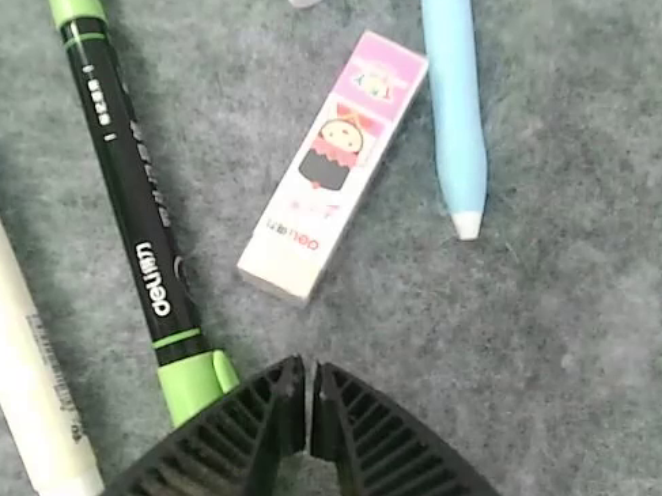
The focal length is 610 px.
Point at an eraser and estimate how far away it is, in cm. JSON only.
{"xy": [313, 203], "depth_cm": 12.6}
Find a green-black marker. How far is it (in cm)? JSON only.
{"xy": [196, 373], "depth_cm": 12.4}
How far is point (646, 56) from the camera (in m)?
0.155
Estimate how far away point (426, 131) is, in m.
0.145
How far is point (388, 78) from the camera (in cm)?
13.1
